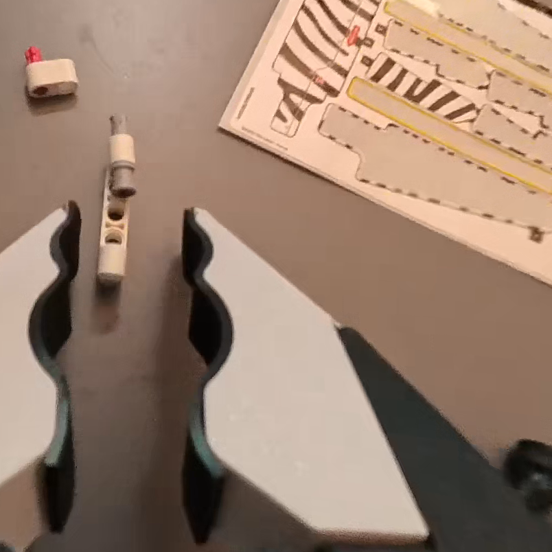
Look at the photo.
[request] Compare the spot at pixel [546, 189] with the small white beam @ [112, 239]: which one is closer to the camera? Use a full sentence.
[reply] Of the two, the spot at pixel [546, 189] and the small white beam @ [112, 239], the one nearest the camera is the small white beam @ [112, 239].
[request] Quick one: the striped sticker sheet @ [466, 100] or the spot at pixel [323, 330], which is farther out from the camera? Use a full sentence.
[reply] Comparing the spot at pixel [323, 330] with the striped sticker sheet @ [466, 100], the object at greater depth is the striped sticker sheet @ [466, 100].
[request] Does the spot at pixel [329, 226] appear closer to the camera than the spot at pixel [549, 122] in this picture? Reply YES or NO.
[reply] YES
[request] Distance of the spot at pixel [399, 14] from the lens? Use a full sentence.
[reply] The scene depth at the spot at pixel [399, 14] is 8.1in.
